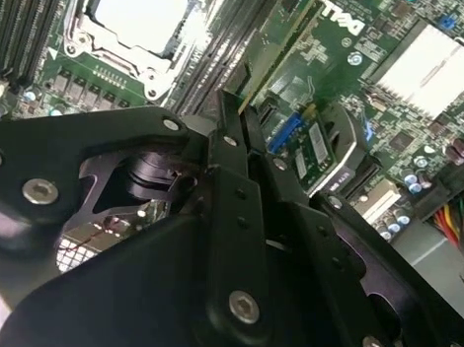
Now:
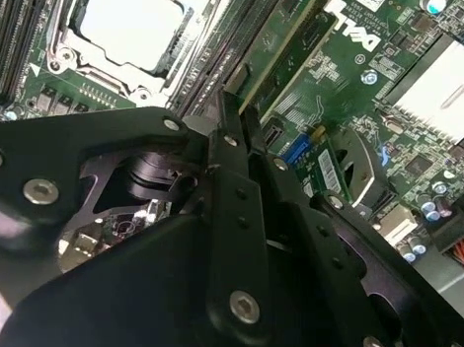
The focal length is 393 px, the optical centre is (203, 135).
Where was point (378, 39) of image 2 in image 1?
[362, 24]
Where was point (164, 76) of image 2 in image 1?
[170, 58]
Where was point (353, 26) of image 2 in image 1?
[340, 12]
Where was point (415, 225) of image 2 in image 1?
[398, 196]
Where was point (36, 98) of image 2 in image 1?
[53, 79]
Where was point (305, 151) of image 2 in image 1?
[298, 126]
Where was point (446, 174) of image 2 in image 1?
[427, 149]
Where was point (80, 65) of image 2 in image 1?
[94, 49]
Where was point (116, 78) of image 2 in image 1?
[126, 60]
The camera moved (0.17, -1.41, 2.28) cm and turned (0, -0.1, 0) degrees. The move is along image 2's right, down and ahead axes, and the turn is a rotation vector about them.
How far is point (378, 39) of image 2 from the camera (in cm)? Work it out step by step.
Match in image 1: (362, 24)
Lens distortion: small
Corrected for the turn = (362, 24) rotated by (0, 0.1, 0) degrees = (363, 24)
Parallax in x = 363 - 378 = -15 px
Pixels from centre = 363 - 203 = 160 px
Depth = (focal length * move right - pixels from centre * move ahead) / parallax = (393 * 0.17 - 160 * 2.28) / (-15) = (66.81 - 364.8) / (-15) = -297.99 / (-15) = 19.9 cm
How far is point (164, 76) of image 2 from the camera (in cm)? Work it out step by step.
Match in image 1: (170, 58)
Lens distortion: small
Corrected for the turn = (170, 58) rotated by (0, 0.1, 0) degrees = (171, 58)
Parallax in y = 58 - 76 = -18 px
Pixels from centre = 58 - 135 = -77 px
Depth = (focal length * move down - pixels from centre * move ahead) / parallax = (393 * (-1.41) - (-77) * 2.28) / (-18) = (-554.13 - (-175.56)) / (-18) = -378.57 / (-18) = 21.0 cm
